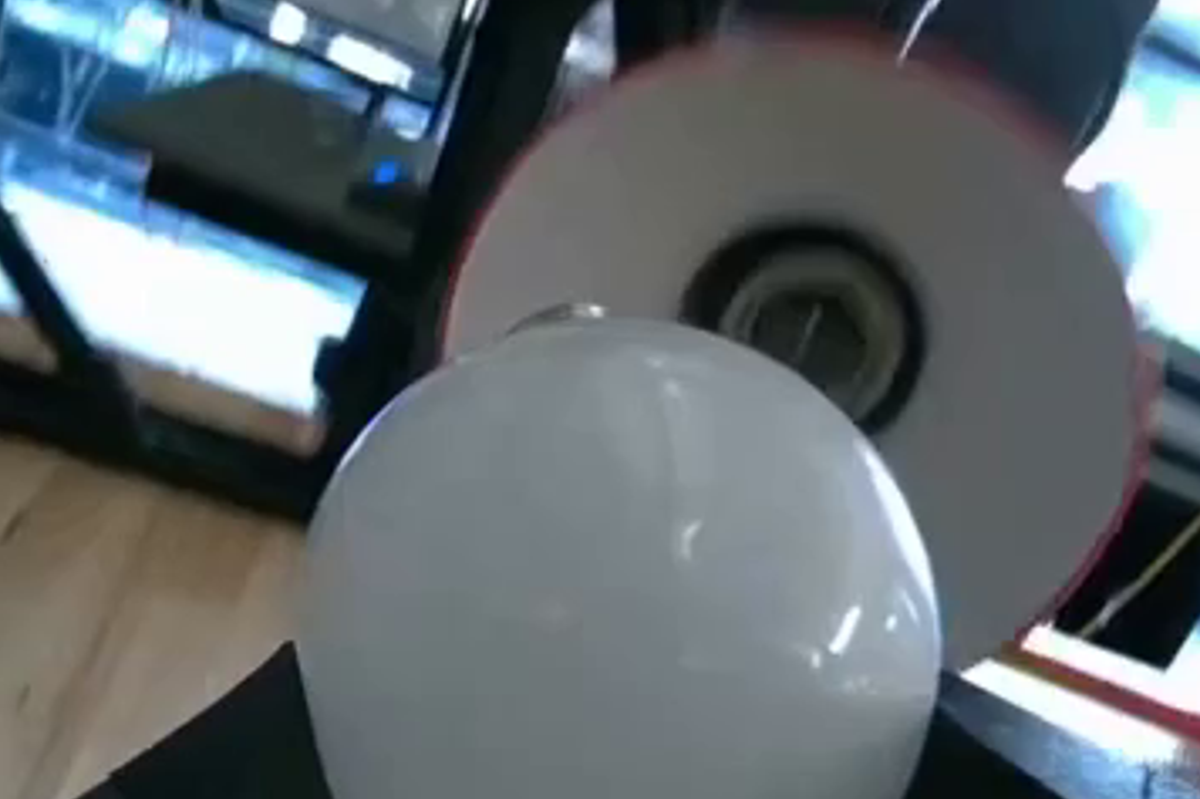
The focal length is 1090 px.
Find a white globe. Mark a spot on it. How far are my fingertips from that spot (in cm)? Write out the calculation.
Where the fingertips would meet: pixel (595, 680), depth ≈ 10.9 cm
White globe: pixel (621, 625), depth ≈ 7.9 cm
Forward = object depth - fingertip depth = 7.9 - 10.9 = -3.0 cm
Right of the fingertips ≈ -0.1 cm
Down from the fingertips ≈ -0.9 cm
Straight-line distance = √(forward² + right² + down²) = √((-3.0)² + (-0.1)² + (-0.9)²) = 3.1 cm
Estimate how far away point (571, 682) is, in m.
0.080
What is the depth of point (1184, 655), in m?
2.475
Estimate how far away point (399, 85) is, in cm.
257.9
